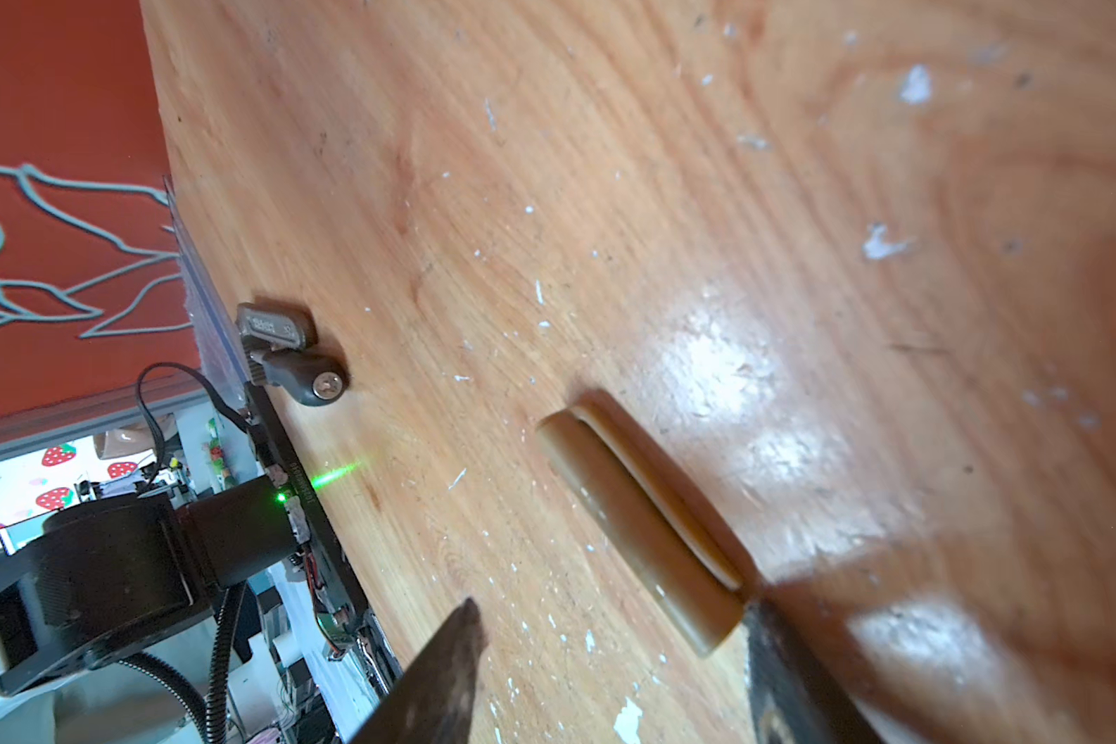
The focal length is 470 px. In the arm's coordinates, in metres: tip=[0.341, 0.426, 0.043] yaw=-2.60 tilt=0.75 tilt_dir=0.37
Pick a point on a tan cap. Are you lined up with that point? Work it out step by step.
Tan cap: at (633, 521)
Spot straight below the gripper: (642, 596)
Gap right in the picture ≈ -0.005 m
Gap up in the picture ≈ 0.016 m
Picture right, in the arm's axes = (cos(yaw), sin(yaw)) = (cos(-2.60), sin(-2.60)) = (-0.857, -0.516)
Picture up, in the arm's axes = (-sin(yaw), cos(yaw)) = (0.516, -0.857)
Move = gap right * picture right + gap up * picture up = -0.005 * (-0.857, -0.516) + 0.016 * (0.516, -0.857) = (0.013, -0.011) m
Target = tip + move = (0.341, 0.426) + (0.013, -0.011) = (0.354, 0.415) m
Distance to move = sqrt(0.013^2 + (-0.011)^2) = 0.017 m
Lined up (within 0.02 m)? 0.017 < 0.02, so yes
